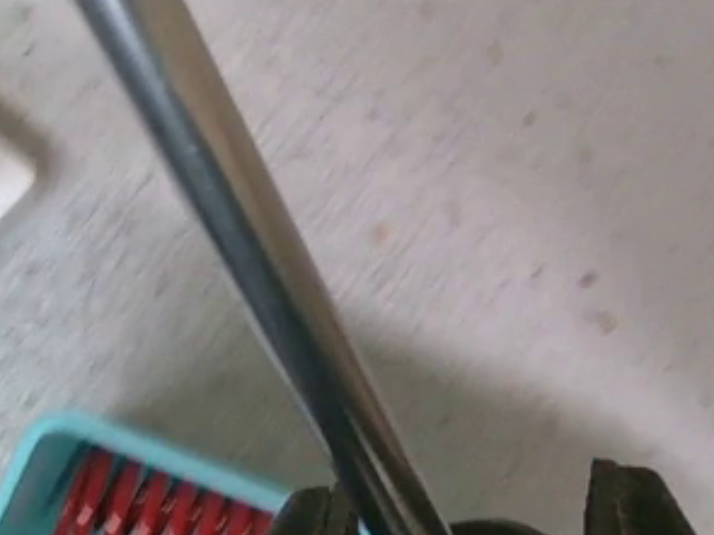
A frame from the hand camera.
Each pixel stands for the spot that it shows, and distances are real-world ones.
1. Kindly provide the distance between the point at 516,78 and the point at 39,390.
6.7 in
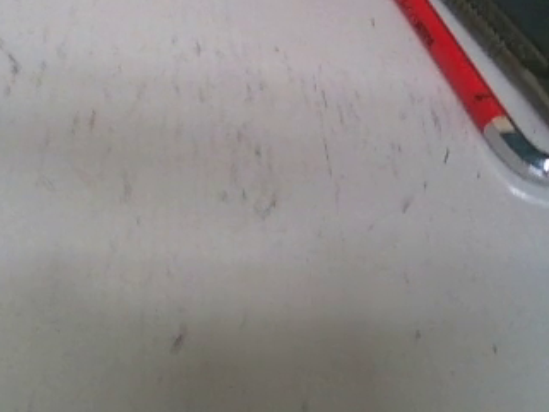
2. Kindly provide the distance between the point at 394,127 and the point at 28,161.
4.9 in
